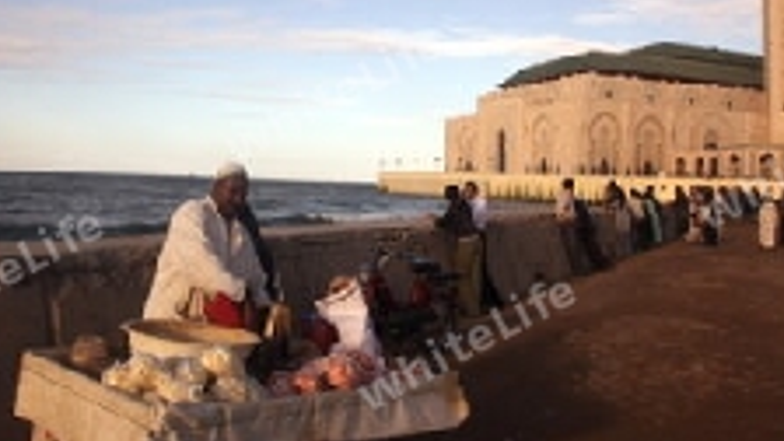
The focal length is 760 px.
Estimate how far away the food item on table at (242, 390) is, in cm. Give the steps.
Endpoints: (209, 389), (265, 389)
Real size: about 24.4 cm
Size in pixels = 265 - 209 = 56 px
Distance from the camera = focal length * real size / size in pixels = 760 * 24.4 / 56 = 331.1 cm
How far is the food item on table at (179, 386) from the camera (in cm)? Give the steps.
Endpoints: (152, 387), (207, 384)
Real size: about 23.2 cm
Size in pixels = sqrt((207 - 152)^2 + (387 - 384)^2) = 55 px
Distance from the camera = focal length * real size / size in pixels = 760 * 23.2 / 55 = 320.6 cm
